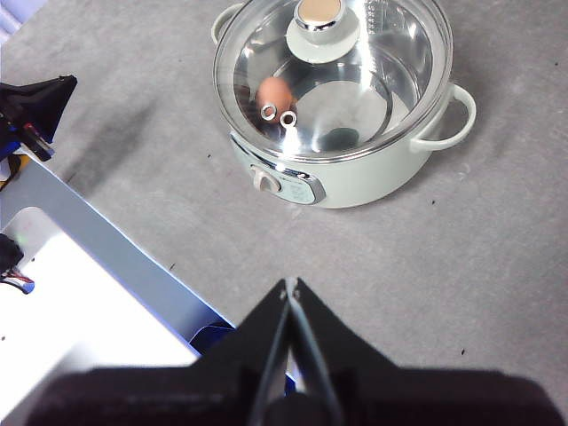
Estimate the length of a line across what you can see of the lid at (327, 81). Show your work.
True span ≈ 23.1 cm
Opposite edges: (215, 81), (446, 81)
Span in the image = 446 - 215 = 231 px
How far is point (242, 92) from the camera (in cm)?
44.7
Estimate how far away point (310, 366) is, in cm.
9.3
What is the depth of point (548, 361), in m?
0.394
